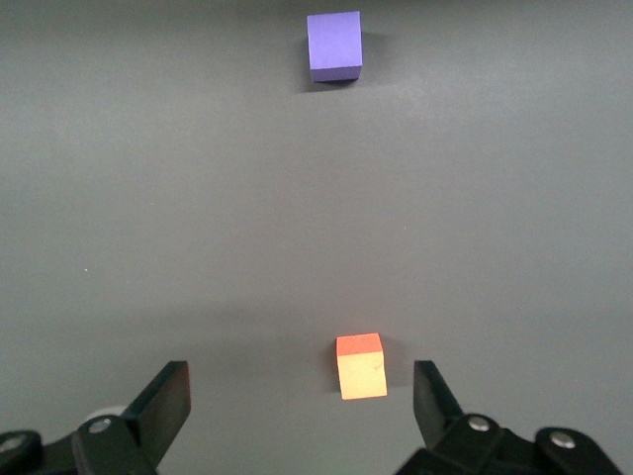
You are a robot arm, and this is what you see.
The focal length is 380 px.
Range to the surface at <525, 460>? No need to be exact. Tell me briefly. 10 centimeters.
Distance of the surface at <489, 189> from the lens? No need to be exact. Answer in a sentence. It's 52 centimeters away.
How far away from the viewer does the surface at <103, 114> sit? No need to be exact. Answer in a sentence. It's roughly 52 centimeters from the lens.
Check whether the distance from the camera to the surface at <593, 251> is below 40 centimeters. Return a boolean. false
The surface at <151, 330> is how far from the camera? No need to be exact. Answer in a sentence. Its depth is about 57 centimeters.
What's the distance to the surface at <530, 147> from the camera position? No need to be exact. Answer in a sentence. It's 51 centimeters away.
